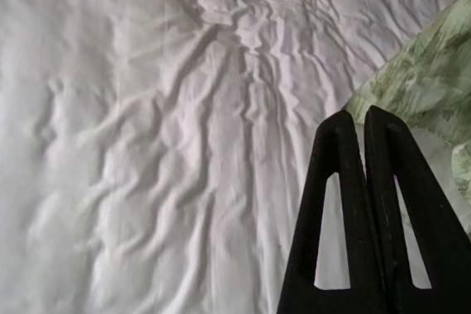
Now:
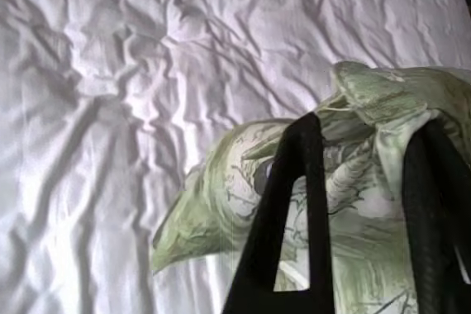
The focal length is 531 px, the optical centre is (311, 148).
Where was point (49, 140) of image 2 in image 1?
[183, 44]
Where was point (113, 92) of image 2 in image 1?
[228, 23]
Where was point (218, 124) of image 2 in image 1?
[306, 59]
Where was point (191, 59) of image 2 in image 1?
[287, 10]
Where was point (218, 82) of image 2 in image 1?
[308, 29]
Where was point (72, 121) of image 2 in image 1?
[198, 36]
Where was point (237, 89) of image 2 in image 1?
[322, 37]
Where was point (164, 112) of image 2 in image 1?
[265, 44]
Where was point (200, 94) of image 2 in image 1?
[294, 35]
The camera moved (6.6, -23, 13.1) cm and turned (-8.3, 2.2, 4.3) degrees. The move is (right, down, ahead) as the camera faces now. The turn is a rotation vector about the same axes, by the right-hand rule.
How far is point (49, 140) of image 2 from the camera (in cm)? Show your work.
In image 1: (183, 44)
Lens distortion: small
With the camera's turn undone = (183, 44) rotated by (8.3, -2.2, -4.3) degrees = (145, -29)
Disparity in y = -29 - 140 = -169 px
Pixels from centre = -29 - 148 = -177 px
Depth = (focal length * move down - pixels from centre * move ahead) / disparity = (531 * (-23) - (-177) * 13.1) / (-169) = (-12213 - (-2318.7)) / (-169) = -9894.3 / (-169) = 58.5 cm
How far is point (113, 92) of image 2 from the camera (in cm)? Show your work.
In image 1: (228, 23)
Lens distortion: small
With the camera's turn undone = (228, 23) rotated by (8.3, -2.2, -4.3) degrees = (190, -55)
Disparity in y = -55 - 92 = -147 px
Pixels from centre = -55 - 148 = -203 px
Depth = (focal length * move down - pixels from centre * move ahead) / disparity = (531 * (-23) - (-203) * 13.1) / (-147) = (-12213 - (-2659.3)) / (-147) = -9553.7 / (-147) = 65.0 cm
